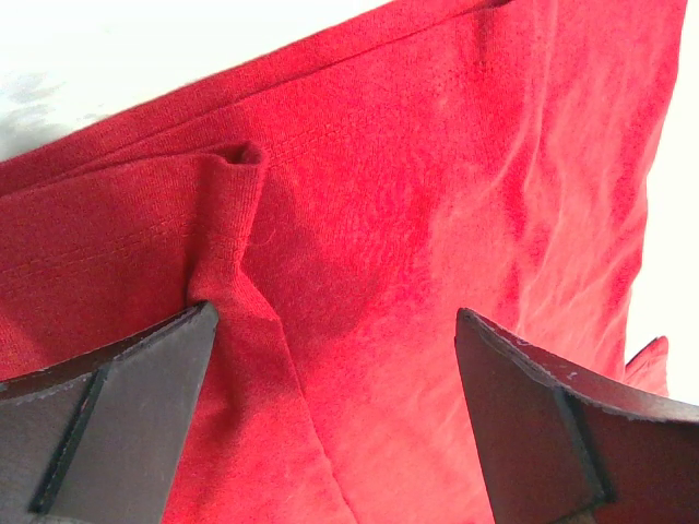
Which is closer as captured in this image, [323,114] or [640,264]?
[323,114]

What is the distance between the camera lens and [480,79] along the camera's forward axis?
17.4cm

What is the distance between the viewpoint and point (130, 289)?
0.134 meters

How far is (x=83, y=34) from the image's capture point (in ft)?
0.338

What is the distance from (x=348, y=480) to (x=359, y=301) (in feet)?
0.359

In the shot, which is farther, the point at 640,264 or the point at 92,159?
the point at 640,264

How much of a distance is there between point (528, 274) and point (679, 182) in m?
0.168

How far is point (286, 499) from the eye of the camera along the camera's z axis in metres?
0.201

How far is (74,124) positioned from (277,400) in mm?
120

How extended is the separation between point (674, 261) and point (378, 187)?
33.4 centimetres

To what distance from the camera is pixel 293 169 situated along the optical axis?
14.7cm

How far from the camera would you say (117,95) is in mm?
112

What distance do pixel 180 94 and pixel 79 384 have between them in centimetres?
8.2

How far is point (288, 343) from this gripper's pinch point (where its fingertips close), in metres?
0.032

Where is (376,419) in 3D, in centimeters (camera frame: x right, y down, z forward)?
(1.5, 8.0, 22.0)

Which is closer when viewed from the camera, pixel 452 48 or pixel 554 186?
pixel 452 48

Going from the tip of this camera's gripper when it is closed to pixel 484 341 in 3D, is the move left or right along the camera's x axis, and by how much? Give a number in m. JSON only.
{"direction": "right", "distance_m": 0.043}

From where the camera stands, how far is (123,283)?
0.433ft

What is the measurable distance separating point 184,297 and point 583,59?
0.698 ft

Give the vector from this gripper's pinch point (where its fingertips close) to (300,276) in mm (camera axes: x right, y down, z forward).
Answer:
(-12, -13, 15)

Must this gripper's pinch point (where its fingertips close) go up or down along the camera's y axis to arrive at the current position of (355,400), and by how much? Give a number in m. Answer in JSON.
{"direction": "down", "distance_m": 0.047}

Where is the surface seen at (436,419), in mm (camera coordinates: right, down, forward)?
(52, 90, 248)

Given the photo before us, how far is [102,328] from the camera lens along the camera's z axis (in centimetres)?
13.3

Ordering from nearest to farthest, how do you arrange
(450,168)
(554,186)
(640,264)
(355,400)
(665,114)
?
(450,168) → (355,400) → (554,186) → (665,114) → (640,264)

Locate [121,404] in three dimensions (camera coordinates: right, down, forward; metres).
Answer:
(-0.049, 0.030, 0.091)

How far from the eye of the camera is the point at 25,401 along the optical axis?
6.7 cm

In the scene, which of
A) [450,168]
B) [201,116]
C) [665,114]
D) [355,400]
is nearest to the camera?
[201,116]
